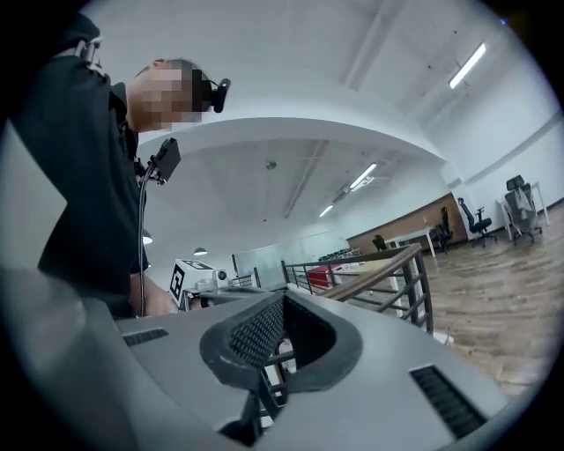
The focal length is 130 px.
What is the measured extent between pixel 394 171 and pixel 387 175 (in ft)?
1.06

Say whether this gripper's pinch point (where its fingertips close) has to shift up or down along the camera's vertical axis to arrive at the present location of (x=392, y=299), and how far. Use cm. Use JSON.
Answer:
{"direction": "down", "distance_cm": 40.4}

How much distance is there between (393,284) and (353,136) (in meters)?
1.68

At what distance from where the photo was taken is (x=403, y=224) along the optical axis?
12.105 feet

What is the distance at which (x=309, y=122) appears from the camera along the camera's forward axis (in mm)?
912

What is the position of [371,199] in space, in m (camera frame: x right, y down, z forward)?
(3.483, -1.052, 4.815)

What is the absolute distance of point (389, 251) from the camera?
3.443 feet

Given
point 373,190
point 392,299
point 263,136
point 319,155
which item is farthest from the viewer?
point 373,190

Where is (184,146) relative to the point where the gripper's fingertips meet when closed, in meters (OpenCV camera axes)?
(-0.759, -0.653, 0.677)

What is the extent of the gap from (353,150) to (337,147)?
547 mm

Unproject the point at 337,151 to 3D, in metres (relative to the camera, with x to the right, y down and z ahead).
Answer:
(1.328, -1.893, 3.055)

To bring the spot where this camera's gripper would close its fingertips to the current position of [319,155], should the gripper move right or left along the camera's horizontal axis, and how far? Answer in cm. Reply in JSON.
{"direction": "right", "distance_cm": 82.8}

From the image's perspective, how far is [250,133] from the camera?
890 millimetres

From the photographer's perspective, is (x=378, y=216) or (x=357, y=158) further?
(x=378, y=216)

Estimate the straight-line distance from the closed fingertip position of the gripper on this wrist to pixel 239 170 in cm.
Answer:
354.8

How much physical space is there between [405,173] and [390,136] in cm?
333.6

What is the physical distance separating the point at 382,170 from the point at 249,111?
4889 millimetres

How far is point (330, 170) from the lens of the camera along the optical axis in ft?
12.38

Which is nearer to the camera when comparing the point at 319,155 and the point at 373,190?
the point at 319,155

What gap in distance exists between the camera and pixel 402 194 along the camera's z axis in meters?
3.51

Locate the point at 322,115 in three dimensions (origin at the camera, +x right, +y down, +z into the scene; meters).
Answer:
(0.316, -0.946, 0.938)

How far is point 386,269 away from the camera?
655 mm

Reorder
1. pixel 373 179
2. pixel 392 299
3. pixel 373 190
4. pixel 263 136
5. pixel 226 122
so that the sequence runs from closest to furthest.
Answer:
1. pixel 392 299
2. pixel 226 122
3. pixel 263 136
4. pixel 373 179
5. pixel 373 190

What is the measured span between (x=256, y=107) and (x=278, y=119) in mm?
202

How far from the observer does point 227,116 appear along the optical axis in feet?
2.44

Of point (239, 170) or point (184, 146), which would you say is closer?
point (184, 146)

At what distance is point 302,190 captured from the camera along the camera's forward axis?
4.57 metres
